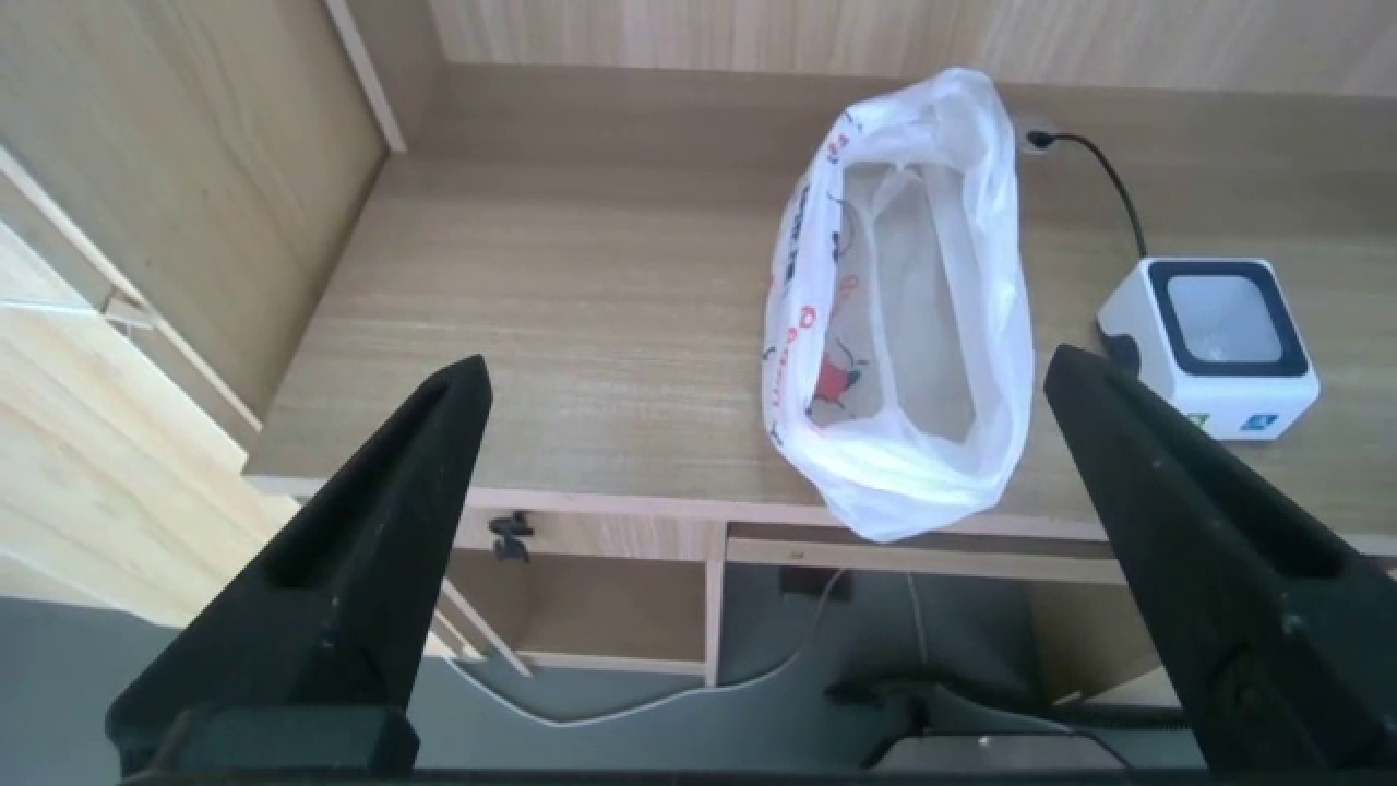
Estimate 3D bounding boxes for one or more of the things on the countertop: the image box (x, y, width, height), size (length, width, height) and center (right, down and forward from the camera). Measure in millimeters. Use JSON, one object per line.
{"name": "white plastic bag", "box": [762, 70, 273, 471], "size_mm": [353, 154, 94], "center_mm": [130, -73, 502]}

